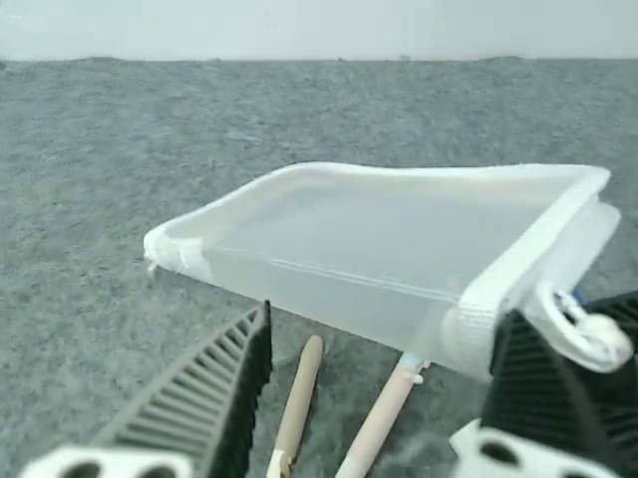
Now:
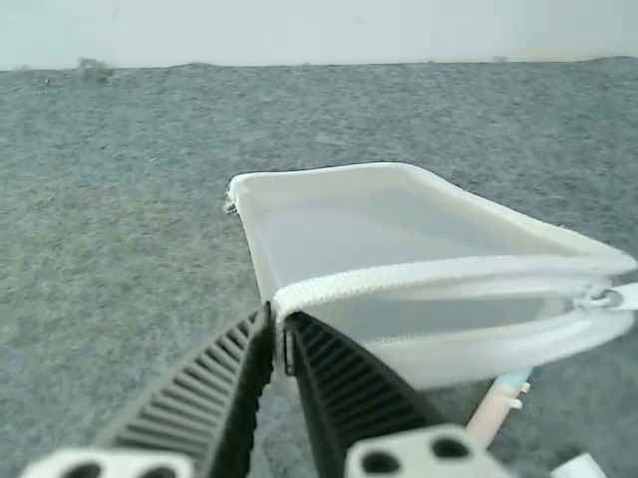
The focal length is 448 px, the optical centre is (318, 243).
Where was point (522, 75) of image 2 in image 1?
[424, 73]
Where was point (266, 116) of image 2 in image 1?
[176, 111]
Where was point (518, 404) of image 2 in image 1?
[420, 380]
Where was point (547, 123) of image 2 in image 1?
[447, 119]
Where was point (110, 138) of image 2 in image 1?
[1, 137]
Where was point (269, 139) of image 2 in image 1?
[179, 136]
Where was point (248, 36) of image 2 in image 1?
[154, 29]
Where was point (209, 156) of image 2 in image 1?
[114, 154]
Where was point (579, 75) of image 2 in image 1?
[475, 73]
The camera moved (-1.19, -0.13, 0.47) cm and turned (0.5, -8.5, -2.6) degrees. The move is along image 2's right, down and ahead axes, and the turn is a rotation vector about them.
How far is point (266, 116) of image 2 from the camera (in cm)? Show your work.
Match in image 1: (176, 111)
Lens distortion: small
With the camera's turn undone = (176, 111) rotated by (-0.5, 8.5, 2.6) degrees = (252, 115)
Disparity in x = 252 - 266 = -14 px
Pixels from centre = 252 - 318 = -66 px
Depth = (focal length * move right - pixels from centre * move ahead) / disparity = (448 * (-1.19) - (-66) * 0.47) / (-14) = (-533.12 - (-31.02)) / (-14) = -502.1 / (-14) = 35.9 cm
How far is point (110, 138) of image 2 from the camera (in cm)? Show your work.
Match in image 1: (1, 137)
Lens distortion: small
With the camera's turn undone = (1, 137) rotated by (-0.5, 8.5, 2.6) degrees = (97, 138)
Disparity in x = 97 - 110 = -13 px
Pixels from centre = 97 - 318 = -221 px
Depth = (focal length * move right - pixels from centre * move ahead) / disparity = (448 * (-1.19) - (-221) * 0.47) / (-13) = (-533.12 - (-103.87)) / (-13) = -429.25 / (-13) = 33.0 cm
